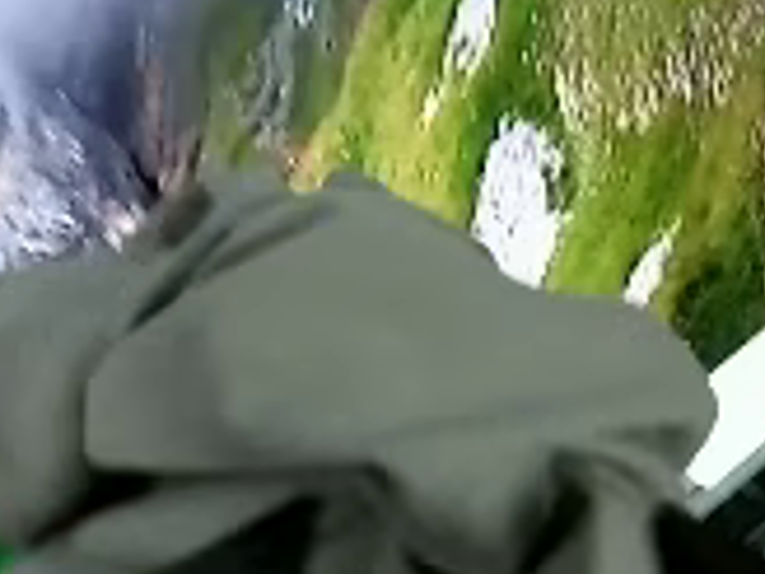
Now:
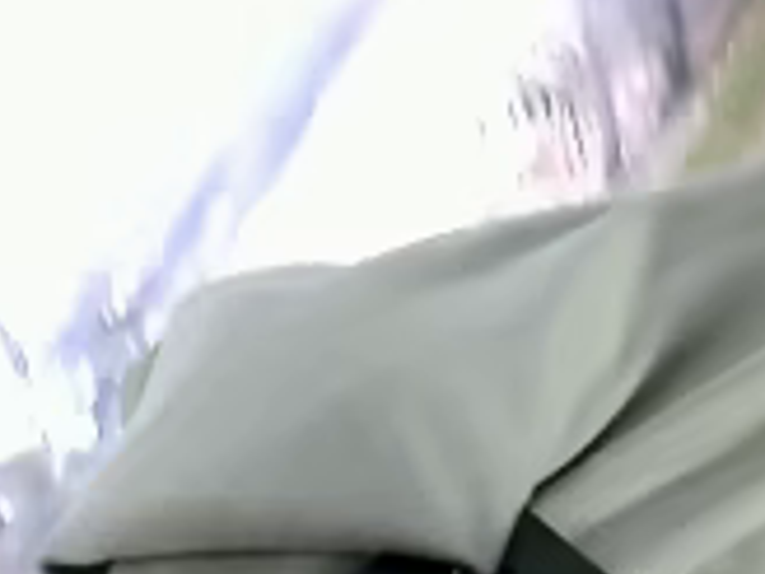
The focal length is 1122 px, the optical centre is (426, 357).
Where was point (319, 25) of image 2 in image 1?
out of view
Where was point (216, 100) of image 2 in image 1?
out of view
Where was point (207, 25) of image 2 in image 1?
out of view
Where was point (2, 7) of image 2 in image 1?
out of view
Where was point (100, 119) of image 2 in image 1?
out of view
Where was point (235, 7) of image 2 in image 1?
out of view
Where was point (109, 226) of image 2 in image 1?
out of view
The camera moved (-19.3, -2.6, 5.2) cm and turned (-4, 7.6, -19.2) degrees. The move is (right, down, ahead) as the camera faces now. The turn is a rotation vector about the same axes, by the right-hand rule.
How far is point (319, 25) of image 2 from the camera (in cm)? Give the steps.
In image 1: out of view, so can't triangulate
Depth ≈ 31.8 cm
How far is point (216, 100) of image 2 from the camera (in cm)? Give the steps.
In image 1: out of view, so can't triangulate
Depth ≈ 31.0 cm
